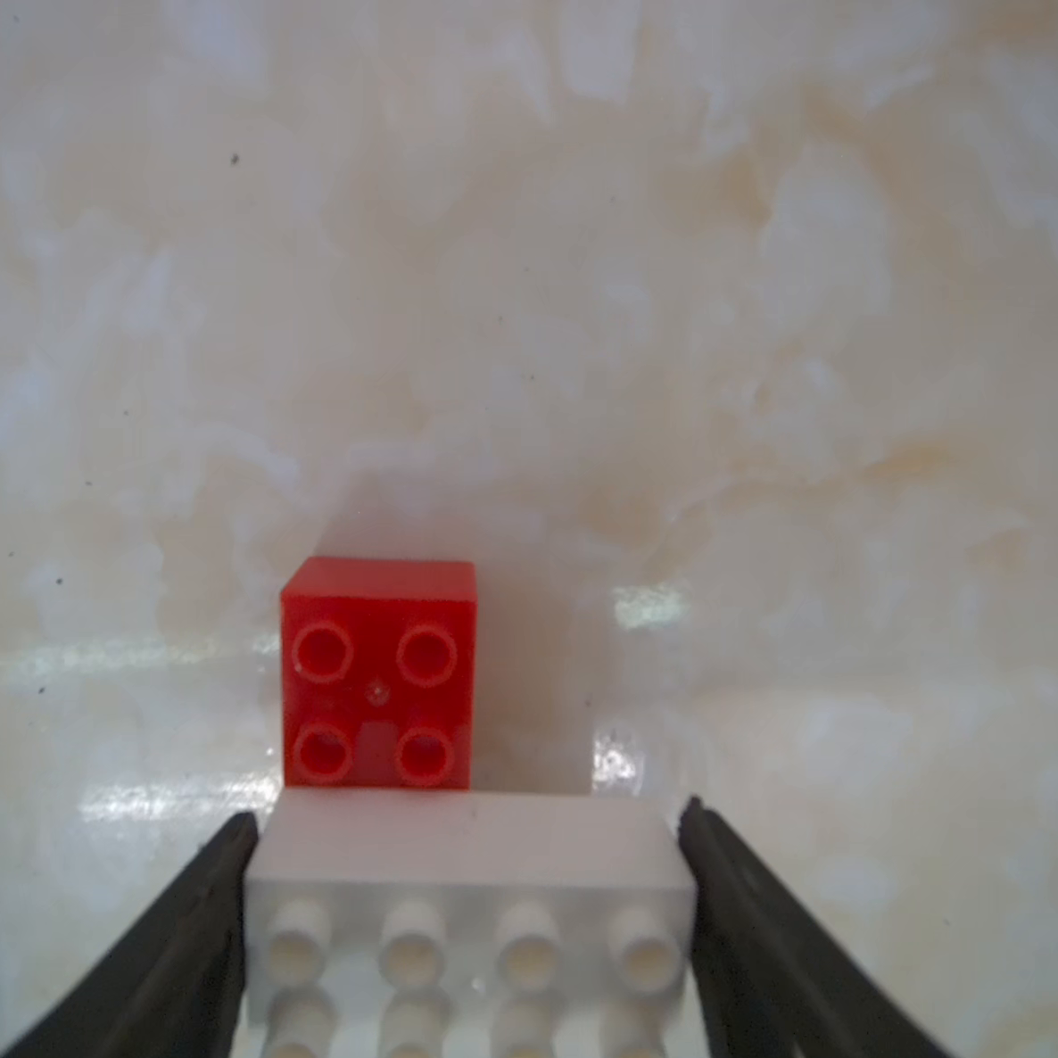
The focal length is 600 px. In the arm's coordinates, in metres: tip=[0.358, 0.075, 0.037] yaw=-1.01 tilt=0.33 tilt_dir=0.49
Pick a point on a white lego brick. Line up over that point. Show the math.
White lego brick: pixel (466, 930)
Going straight down, the gripper lands at: (478, 860)
Error right in the picture: about -0.001 m
Error up in the picture: about 0.003 m
Picture right, in the arm's axes = (cos(yaw), sin(yaw)) = (cos(-1.01), sin(-1.01)) = (0.532, -0.847)
Picture up, in the arm's axes = (-sin(yaw), cos(yaw)) = (0.847, 0.532)
Move = error right * picture right + error up * picture up = -0.001 * (0.532, -0.847) + 0.003 * (0.847, 0.532) = (0.002, 0.002) m
Goal = tip + move = (0.358, 0.075) + (0.002, 0.002) = (0.360, 0.077) m
Distance to move = sqrt(0.002^2 + 0.002^2) = 0.003 m
Lined up to begin with (within 0.02 m)? 0.003 < 0.02, so yes
